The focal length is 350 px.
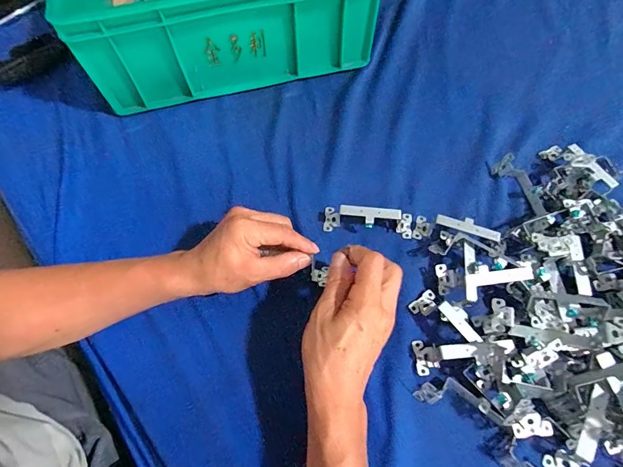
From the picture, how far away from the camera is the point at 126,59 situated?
0.447 m

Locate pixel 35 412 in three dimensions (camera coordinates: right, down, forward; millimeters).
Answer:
(-313, 204, 402)

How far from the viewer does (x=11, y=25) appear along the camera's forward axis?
0.594m

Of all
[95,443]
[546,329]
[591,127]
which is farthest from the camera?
[591,127]

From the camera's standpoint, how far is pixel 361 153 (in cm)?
48.5

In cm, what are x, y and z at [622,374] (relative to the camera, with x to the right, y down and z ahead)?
(26.2, 11.9, 29.8)

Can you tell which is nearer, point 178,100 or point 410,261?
point 410,261

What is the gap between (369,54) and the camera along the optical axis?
21.61 inches

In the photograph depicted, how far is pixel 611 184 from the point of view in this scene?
1.359ft

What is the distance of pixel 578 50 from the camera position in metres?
0.563

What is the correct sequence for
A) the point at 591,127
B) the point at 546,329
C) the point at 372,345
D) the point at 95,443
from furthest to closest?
the point at 591,127 → the point at 95,443 → the point at 546,329 → the point at 372,345

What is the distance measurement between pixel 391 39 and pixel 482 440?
566 mm

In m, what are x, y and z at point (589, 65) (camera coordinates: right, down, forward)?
(0.429, -0.259, 0.545)

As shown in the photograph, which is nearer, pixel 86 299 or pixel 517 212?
pixel 86 299

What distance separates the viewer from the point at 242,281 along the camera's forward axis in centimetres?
34.5

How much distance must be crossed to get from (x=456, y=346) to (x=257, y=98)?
0.420 m

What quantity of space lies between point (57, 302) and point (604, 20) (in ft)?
2.872

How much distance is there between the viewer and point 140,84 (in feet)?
1.586

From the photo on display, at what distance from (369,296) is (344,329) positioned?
34 millimetres

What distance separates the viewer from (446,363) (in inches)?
14.06

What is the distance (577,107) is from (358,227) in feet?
1.219

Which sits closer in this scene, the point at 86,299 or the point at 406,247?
the point at 86,299

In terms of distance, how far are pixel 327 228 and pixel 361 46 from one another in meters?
0.296
